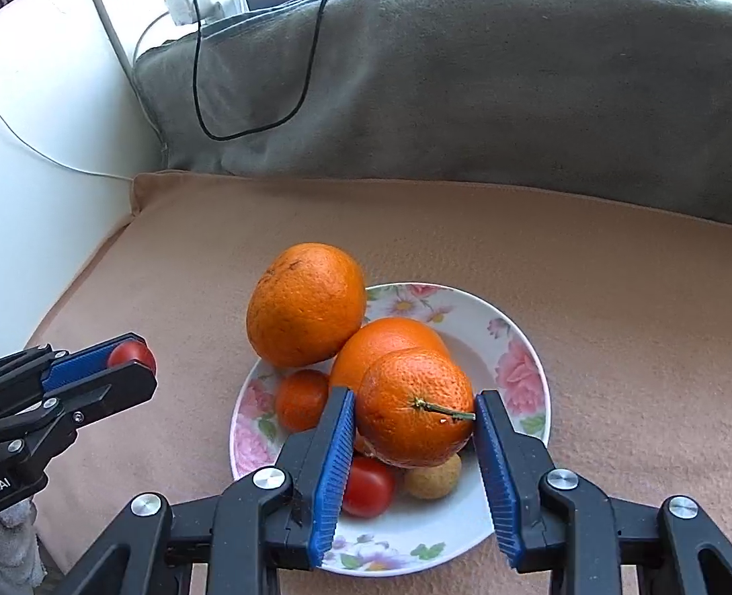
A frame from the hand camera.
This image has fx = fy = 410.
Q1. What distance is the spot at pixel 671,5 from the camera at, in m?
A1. 0.150

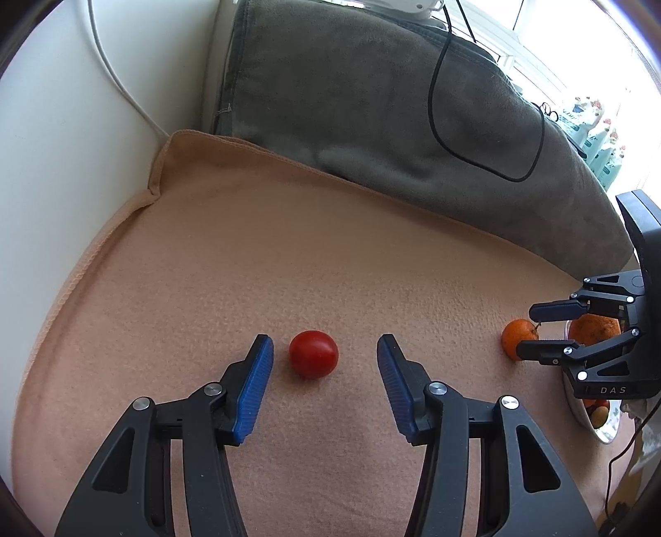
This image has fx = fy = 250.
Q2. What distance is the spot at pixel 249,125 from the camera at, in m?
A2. 0.211

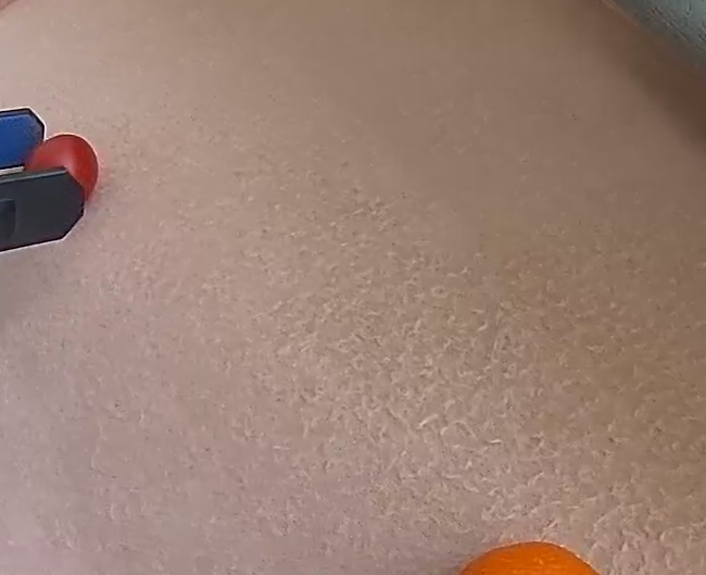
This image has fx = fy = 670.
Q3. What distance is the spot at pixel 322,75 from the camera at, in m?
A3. 0.211

